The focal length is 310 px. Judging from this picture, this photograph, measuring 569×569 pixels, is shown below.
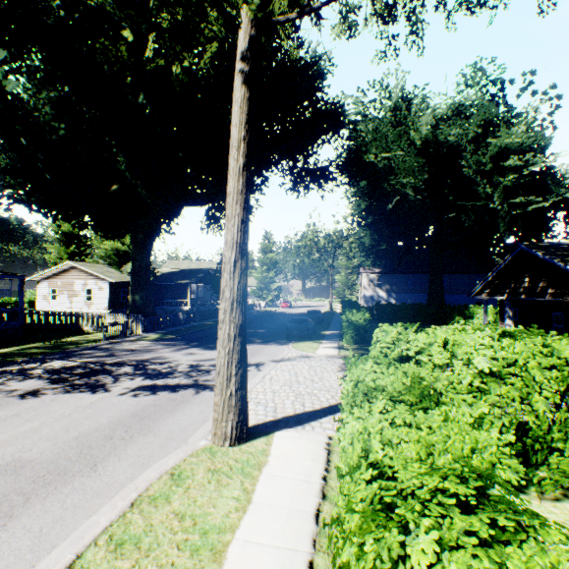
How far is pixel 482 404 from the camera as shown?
6268 millimetres

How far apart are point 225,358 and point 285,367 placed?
8258mm

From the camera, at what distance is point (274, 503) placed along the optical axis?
5391mm

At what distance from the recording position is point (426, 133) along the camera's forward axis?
28764 mm

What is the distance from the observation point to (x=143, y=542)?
444 centimetres

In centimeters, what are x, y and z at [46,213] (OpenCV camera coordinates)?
(-1581, -468, 2038)

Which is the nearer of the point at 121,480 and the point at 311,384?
the point at 121,480

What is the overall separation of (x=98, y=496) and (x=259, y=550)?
10.5ft

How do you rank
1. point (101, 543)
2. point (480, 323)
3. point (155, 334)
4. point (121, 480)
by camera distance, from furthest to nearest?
point (480, 323) > point (155, 334) > point (121, 480) > point (101, 543)

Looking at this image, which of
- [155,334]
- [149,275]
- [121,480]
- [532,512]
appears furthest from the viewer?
[149,275]

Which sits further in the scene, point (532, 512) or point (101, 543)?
point (101, 543)

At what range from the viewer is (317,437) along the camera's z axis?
7884mm

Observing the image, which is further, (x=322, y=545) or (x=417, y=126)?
(x=417, y=126)

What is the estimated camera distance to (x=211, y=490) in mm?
5655

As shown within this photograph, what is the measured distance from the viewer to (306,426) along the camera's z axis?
8654 millimetres

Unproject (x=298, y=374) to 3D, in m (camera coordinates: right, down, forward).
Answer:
(0.57, 3.95, 13.71)

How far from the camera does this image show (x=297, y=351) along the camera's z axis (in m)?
19.1

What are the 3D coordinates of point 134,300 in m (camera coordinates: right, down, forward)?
(-12.91, 1.37, 26.51)

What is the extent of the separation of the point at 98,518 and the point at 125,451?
2.10 meters

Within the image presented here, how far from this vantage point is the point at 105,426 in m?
8.32

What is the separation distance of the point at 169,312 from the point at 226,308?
42681mm

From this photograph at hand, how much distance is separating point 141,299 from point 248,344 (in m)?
11.4

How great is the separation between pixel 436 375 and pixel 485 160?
3201cm
